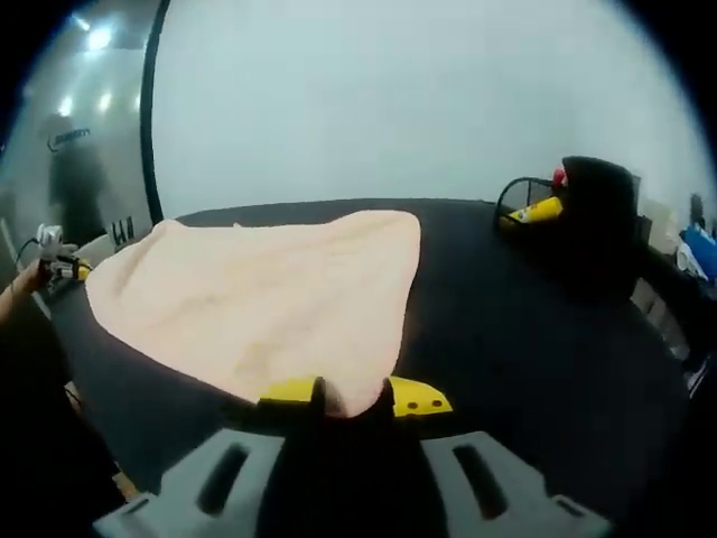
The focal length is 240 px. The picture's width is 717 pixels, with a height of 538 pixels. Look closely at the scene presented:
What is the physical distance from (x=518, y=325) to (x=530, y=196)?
266mm

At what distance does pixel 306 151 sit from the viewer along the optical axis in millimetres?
605

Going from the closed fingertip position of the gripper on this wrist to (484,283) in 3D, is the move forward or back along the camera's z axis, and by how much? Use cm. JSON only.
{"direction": "forward", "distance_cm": 7.3}

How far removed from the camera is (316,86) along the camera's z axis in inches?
19.86

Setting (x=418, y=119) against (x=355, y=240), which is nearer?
(x=355, y=240)

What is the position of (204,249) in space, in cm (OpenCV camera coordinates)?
(-23.8, -3.1, 31.4)

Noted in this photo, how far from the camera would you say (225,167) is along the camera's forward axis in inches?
26.44

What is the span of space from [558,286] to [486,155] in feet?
1.51

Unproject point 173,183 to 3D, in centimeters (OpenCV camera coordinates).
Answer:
(-78.6, -36.8, 73.4)

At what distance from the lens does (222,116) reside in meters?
0.58

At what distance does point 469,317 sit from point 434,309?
0.096 ft

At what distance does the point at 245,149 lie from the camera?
2.071 feet

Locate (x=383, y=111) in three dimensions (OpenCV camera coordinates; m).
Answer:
(0.068, -0.405, 0.507)

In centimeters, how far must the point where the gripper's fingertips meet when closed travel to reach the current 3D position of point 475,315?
9.0

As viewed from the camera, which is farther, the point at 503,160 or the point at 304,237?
the point at 503,160

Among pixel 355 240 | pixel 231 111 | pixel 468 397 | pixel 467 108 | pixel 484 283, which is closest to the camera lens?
pixel 468 397

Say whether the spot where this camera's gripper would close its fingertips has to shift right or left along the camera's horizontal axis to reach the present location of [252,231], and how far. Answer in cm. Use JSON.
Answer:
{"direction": "left", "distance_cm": 18.5}

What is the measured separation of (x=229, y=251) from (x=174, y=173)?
816mm

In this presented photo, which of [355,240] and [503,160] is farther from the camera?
[503,160]

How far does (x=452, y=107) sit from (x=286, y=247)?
0.53m

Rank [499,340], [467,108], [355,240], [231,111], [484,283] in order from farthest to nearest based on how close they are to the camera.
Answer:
[231,111], [467,108], [355,240], [484,283], [499,340]

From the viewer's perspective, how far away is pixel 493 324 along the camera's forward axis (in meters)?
0.15

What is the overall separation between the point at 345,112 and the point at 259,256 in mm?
484

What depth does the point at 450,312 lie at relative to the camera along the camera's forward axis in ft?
0.56

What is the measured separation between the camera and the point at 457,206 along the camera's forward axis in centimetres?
47.5

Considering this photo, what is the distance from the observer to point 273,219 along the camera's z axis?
483mm

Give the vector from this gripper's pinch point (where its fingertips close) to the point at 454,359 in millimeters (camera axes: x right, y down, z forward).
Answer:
(50, 1, 4)
